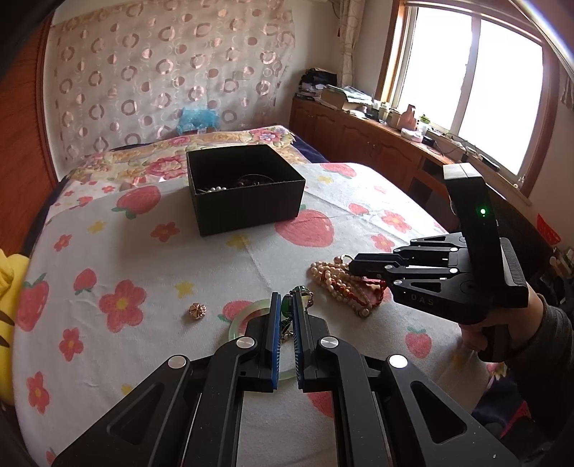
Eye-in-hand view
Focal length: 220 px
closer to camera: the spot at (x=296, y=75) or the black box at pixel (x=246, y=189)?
Comparing how far the spot at (x=296, y=75) and the black box at pixel (x=246, y=189) are from the camera, the nearer is the black box at pixel (x=246, y=189).
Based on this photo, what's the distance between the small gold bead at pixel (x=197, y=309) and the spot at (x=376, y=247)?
The spot at (x=376, y=247) lies at a distance from the small gold bead at pixel (x=197, y=309) of about 0.224 meters.
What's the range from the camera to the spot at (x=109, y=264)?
Measured from the camera, the spot at (x=109, y=264) is 0.186 meters away.
